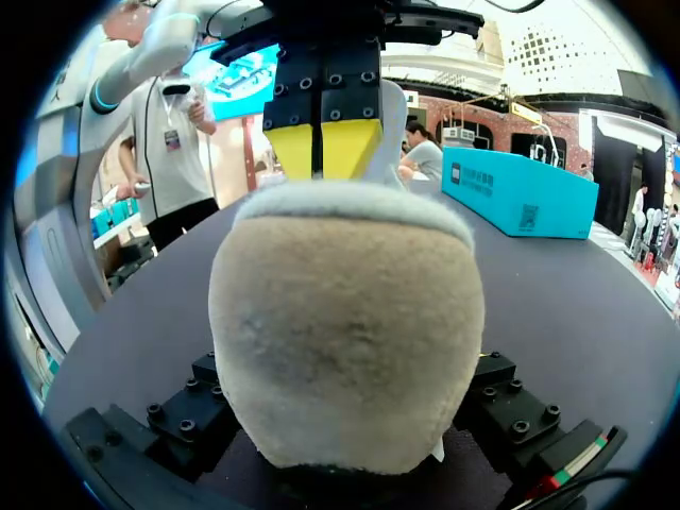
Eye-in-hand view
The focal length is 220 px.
Of the pair the point at column 191, row 259 and the point at column 221, row 136, the one farther out is the point at column 221, row 136.
As the crow flies, the point at column 221, row 136 to the point at column 262, row 149 is 1.049 metres.
When the point at column 533, row 330 and the point at column 256, row 155 are compared by distance to the camera, the closer is the point at column 533, row 330.
Relative to the camera, the point at column 262, row 149 sits at a depth of 4.028 metres.
Looking at the point at column 186, row 310 and the point at column 192, row 202, what sits nearer the lens is the point at column 186, row 310.
The actual distance between the point at column 256, row 155 and the point at column 192, row 202 is close to 4.112 metres.
Straight-line distance, the point at column 533, row 330 to the point at column 186, row 310: 0.332 metres.
